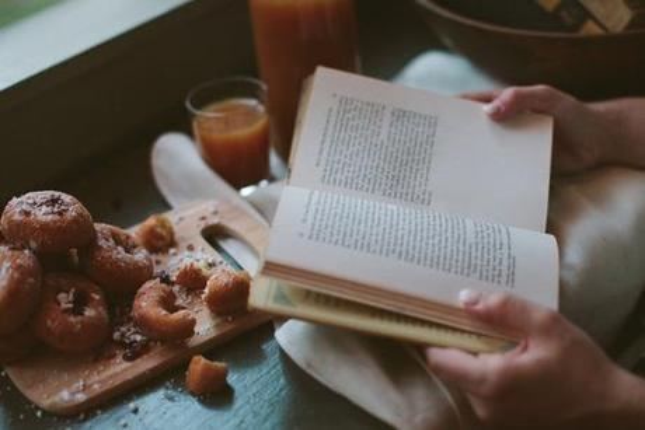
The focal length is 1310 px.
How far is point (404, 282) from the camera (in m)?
0.796
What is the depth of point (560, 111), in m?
0.929
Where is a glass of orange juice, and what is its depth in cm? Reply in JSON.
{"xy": [232, 128], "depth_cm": 102.4}
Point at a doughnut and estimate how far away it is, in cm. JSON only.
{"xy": [70, 313], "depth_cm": 82.6}
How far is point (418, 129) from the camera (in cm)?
92.6
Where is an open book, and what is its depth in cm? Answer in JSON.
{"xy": [407, 213], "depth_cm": 84.3}
